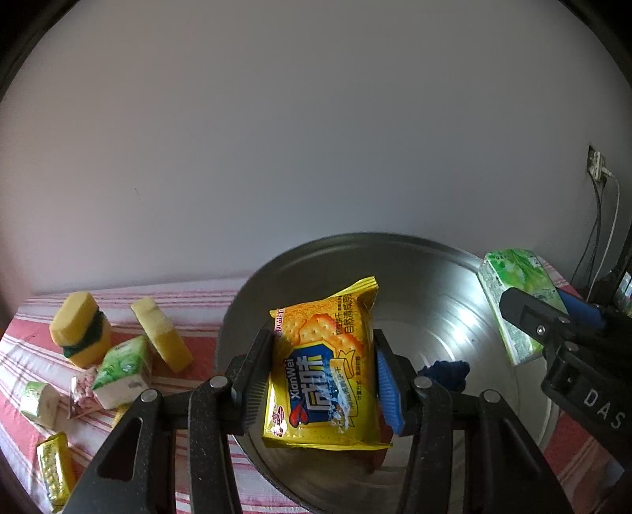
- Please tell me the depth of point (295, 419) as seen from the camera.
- 8.5 centimetres
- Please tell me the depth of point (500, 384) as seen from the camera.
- 14.9 centimetres
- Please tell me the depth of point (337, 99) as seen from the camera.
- 19.0 centimetres
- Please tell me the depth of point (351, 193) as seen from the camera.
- 25.0 centimetres
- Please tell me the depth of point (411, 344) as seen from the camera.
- 19.8 centimetres
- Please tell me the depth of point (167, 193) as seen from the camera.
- 21.9 centimetres
